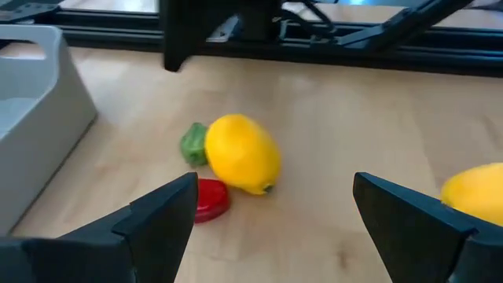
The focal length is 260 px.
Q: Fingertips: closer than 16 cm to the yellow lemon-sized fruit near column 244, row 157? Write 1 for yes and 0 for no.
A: 1
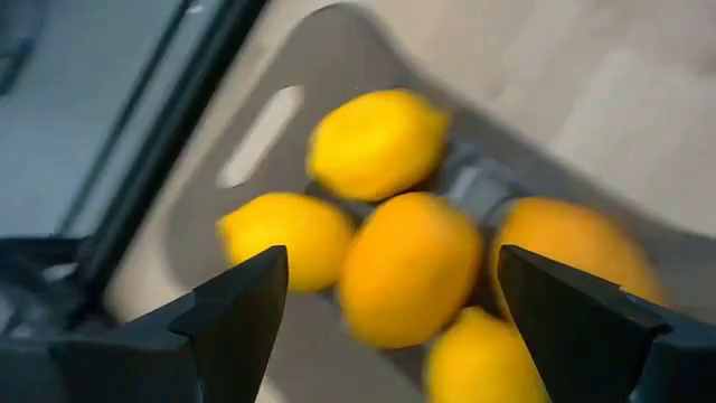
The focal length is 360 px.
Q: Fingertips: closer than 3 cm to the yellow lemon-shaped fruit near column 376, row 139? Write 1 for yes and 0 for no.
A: 0
